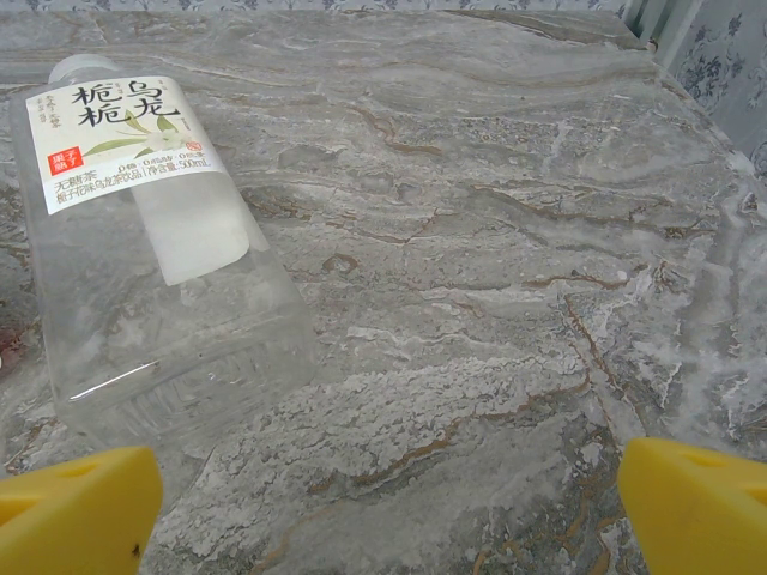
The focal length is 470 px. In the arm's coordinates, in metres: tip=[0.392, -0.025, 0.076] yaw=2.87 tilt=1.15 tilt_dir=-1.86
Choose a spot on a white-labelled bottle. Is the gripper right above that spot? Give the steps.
White-labelled bottle: at (144, 240)
Going straight down, the gripper lands at: (384, 536)
Error right in the image ≈ -0.076 m
Error up in the image ≈ 0.075 m
Image right, in the arm's axes = (cos(yaw), sin(yaw)) = (cos(2.87), sin(2.87)) = (-0.963, 0.268)
Image up, in the arm's axes = (-sin(yaw), cos(yaw)) = (-0.268, -0.963)
Move = error right × image right + error up × image up = -0.076 × (-0.963, 0.268) + 0.075 × (-0.268, -0.963) = (0.053, -0.093) m
New position = tip + move = (0.392, -0.025) + (0.053, -0.093) = (0.445, -0.118) m
Distance to move = √(0.053² + (-0.093)²) = 0.107 m
Lined up (within 0.02 m)? 0.107 ≥ 0.02, so no
